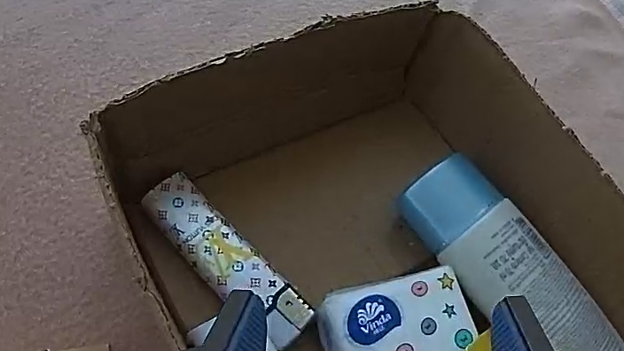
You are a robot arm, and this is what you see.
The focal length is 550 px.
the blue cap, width 3.8 centimetres
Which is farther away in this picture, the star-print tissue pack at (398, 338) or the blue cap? the blue cap
